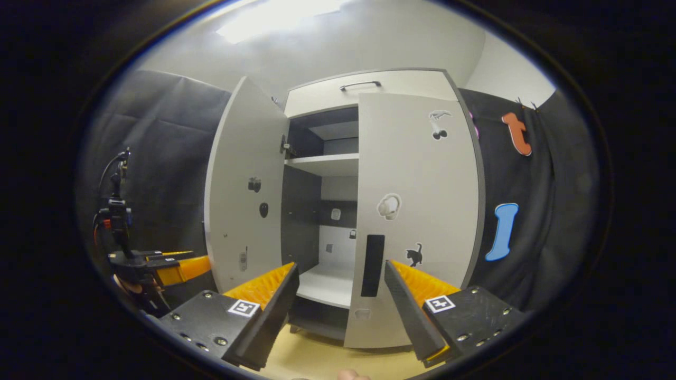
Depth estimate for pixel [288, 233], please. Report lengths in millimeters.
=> Roughly 511 millimeters
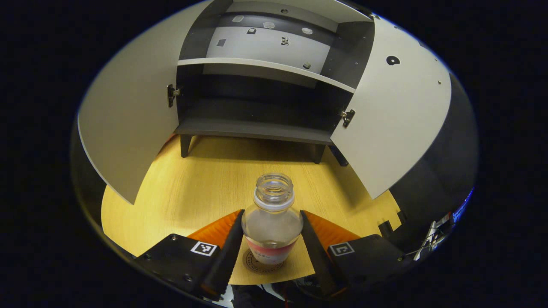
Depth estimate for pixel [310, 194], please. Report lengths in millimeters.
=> Roughly 350 millimeters
